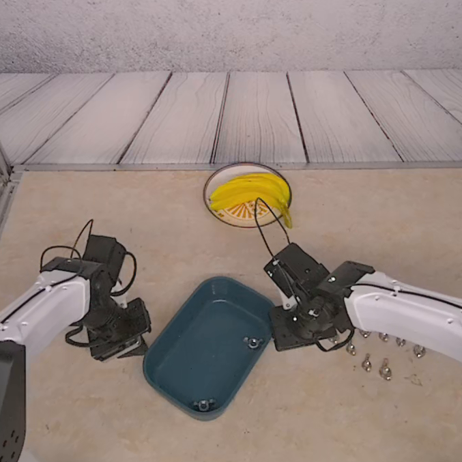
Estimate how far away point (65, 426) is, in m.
0.855
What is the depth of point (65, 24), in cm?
99.8
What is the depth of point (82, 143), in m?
1.223
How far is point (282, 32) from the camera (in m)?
1.014
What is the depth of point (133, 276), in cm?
81.0
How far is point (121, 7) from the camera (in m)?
0.974
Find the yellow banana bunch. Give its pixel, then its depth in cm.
(270, 188), 111.9 cm
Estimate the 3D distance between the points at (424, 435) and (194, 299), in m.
0.444
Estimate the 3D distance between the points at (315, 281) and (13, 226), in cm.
73.2
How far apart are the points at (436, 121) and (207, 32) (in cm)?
56.4
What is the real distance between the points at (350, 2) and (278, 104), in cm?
26.2
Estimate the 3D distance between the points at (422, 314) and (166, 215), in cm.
68.0
